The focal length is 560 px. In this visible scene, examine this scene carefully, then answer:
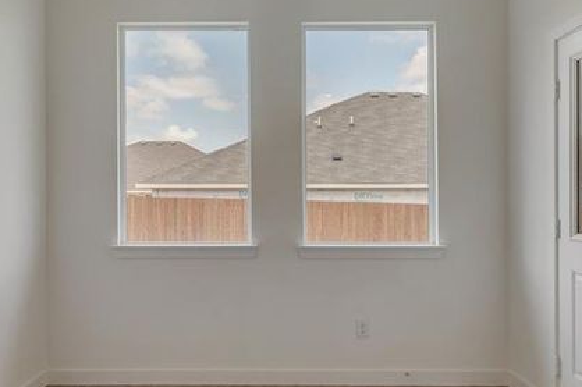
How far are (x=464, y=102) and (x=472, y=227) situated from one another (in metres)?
0.81

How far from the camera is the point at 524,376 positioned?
3398mm

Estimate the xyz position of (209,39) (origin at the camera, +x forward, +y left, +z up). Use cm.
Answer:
(375, 54, 101)

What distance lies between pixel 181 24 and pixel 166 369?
7.32 ft

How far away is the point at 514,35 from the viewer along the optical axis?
357 cm

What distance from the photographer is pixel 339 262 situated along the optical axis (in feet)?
11.9

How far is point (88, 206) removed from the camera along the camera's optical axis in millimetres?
3650

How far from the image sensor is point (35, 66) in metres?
3.52

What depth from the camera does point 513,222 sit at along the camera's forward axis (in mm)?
3574

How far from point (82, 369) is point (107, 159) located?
137cm

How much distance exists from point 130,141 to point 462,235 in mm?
2269

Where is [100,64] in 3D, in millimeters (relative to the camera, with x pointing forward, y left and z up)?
(3671, 1234, 830)

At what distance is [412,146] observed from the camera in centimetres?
377

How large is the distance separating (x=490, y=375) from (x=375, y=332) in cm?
79

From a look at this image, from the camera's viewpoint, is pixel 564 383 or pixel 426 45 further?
pixel 426 45

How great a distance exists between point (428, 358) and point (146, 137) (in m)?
2.34

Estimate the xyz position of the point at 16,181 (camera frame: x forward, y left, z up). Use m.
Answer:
(3.24, 1.58, 0.06)

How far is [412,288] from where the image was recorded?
3.63 meters

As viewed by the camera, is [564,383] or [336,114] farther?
[336,114]

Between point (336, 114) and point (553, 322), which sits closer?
point (553, 322)

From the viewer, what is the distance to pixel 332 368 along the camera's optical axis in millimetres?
3609
